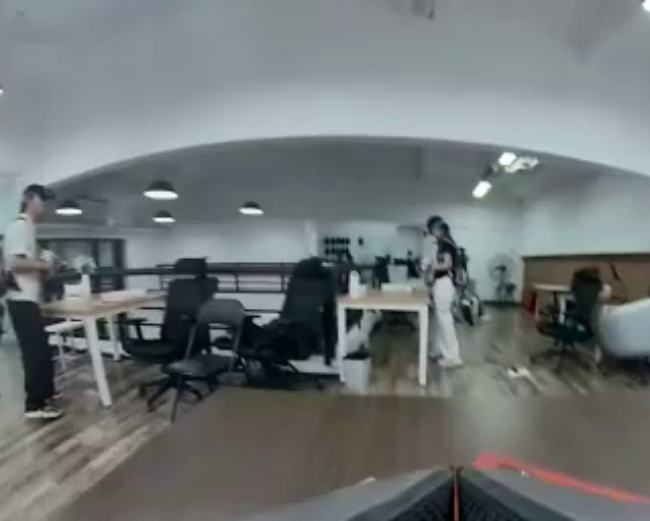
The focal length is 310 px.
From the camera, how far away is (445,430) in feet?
1.581

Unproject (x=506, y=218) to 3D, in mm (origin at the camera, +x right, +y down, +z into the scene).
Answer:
(2966, -828, 4619)

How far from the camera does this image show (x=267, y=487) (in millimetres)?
384

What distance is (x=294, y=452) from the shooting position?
0.468 metres

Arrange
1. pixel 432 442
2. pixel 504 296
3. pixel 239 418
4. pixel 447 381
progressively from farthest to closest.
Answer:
pixel 504 296 → pixel 447 381 → pixel 239 418 → pixel 432 442

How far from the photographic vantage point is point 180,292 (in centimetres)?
278.3

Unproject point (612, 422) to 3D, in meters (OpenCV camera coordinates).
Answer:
(0.561, 0.322, 0.375)

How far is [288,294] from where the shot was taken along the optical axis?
2.674 metres

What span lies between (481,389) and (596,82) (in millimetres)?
3121

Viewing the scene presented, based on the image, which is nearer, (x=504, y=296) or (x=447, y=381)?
(x=447, y=381)

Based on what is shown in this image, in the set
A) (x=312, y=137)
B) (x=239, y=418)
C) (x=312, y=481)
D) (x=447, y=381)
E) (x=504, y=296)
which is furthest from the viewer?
(x=504, y=296)

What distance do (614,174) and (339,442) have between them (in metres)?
3.352

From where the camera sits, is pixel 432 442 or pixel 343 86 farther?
pixel 343 86

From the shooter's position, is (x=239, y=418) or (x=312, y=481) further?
(x=239, y=418)

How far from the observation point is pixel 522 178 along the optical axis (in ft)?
14.994

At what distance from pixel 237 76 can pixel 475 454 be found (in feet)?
11.320

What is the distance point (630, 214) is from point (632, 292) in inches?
41.77

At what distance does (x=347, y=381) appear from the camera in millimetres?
2445

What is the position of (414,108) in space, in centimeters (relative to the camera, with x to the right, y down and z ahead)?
(66.9, -131.2, 249.4)

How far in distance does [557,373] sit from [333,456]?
301.3cm

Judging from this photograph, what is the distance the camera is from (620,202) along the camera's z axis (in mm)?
2907

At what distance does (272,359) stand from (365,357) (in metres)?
0.802

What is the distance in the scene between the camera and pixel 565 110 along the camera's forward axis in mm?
2115
